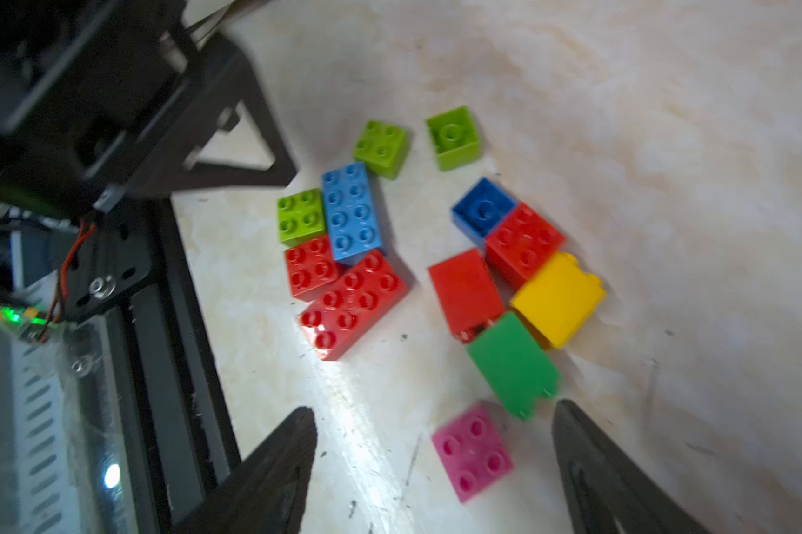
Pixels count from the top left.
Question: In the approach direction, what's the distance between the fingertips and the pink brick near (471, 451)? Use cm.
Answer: Approx. 3.6 cm.

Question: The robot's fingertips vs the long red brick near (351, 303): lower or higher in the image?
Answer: In the image, the robot's fingertips appear lower than the long red brick near (351, 303).

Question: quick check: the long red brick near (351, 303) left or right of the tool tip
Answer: Left, judging by the image.

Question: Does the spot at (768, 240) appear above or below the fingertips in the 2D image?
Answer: The spot at (768, 240) appears above the fingertips in the 2D image.

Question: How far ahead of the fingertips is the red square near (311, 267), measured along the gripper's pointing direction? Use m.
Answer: About 0.113 m along the axis.

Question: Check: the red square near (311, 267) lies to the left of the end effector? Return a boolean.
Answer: true

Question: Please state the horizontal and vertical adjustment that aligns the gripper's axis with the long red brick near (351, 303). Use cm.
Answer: The gripper should go 5.2 cm to the left and 2.9 cm down.

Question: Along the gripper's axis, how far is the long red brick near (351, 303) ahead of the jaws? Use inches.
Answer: Approx. 3.7 in.

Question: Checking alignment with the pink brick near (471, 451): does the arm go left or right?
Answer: Going by the photo, right.

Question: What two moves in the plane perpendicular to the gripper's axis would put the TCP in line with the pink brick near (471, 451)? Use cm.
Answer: Aligning the claw with the pink brick near (471, 451) in the tool frame takes 1.8 cm to the right and 7.0 cm down.

